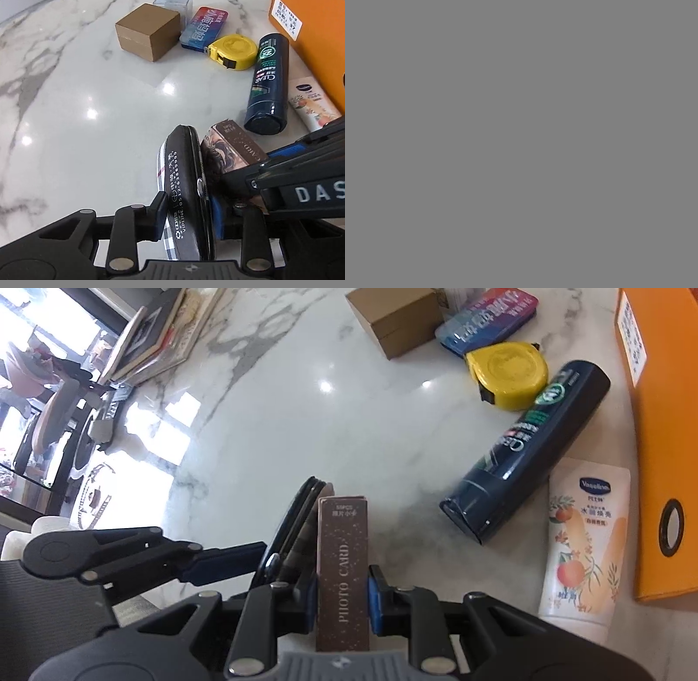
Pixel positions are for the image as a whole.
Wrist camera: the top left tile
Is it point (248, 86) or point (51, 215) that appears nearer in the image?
point (51, 215)

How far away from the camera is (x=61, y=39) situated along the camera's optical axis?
0.31 metres

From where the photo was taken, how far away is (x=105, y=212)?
18.7cm

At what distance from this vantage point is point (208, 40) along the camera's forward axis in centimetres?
25.9

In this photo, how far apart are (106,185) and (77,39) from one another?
23.0 cm

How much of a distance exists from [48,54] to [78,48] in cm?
5.3

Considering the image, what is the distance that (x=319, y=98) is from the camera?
207 millimetres

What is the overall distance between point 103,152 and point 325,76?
0.841 ft

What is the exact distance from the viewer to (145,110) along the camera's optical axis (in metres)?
0.23

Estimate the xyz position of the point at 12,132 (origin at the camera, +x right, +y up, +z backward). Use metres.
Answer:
(-0.194, 0.009, -0.234)

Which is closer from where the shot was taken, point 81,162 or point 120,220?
point 120,220

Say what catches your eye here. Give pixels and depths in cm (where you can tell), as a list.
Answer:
- black glasses case (187,182)
- open orange storage box (331,42): 19.1 cm
- marble table (65,119): 23.5 cm

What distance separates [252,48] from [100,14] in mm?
249

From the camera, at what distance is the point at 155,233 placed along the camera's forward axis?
0.320 ft

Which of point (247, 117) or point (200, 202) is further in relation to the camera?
point (247, 117)

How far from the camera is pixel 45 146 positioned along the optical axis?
0.726 feet

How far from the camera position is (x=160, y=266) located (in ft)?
0.20

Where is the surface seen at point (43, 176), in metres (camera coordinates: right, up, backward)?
(-0.129, -0.036, -0.205)
